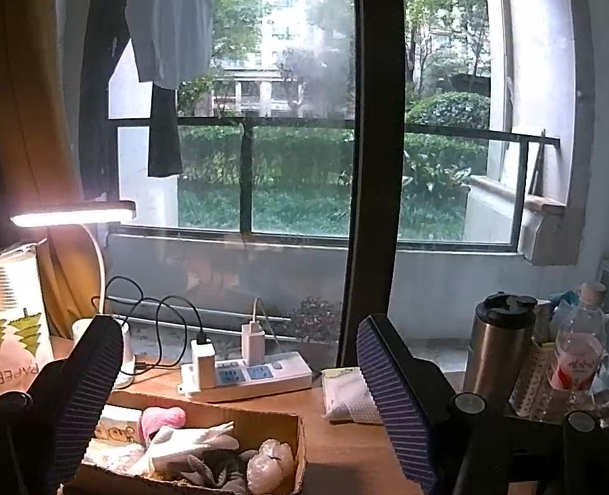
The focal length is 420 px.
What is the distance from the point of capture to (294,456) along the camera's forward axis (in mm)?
446

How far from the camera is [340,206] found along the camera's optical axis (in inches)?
28.16

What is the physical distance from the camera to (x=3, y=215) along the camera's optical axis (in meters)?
0.518

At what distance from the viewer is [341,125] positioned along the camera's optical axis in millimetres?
673

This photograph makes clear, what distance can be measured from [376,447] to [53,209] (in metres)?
0.489

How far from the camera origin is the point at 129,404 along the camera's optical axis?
451mm

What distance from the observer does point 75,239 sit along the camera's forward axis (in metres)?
0.565

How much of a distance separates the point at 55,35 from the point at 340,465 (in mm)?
707

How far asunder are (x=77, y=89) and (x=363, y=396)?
2.411 feet

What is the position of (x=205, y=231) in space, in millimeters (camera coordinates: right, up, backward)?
(-179, 29, -743)

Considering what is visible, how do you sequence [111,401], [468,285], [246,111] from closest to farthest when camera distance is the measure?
[111,401]
[246,111]
[468,285]

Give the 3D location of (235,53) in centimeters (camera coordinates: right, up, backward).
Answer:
(-11.0, 32.9, -64.8)

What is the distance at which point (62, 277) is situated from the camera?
591 mm

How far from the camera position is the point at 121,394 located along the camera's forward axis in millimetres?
450

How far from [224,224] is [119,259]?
0.232 metres

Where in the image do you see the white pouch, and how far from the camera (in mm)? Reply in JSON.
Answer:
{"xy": [343, 398], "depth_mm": 547}

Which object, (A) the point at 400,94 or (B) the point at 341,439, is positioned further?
(A) the point at 400,94

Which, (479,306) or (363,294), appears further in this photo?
(363,294)
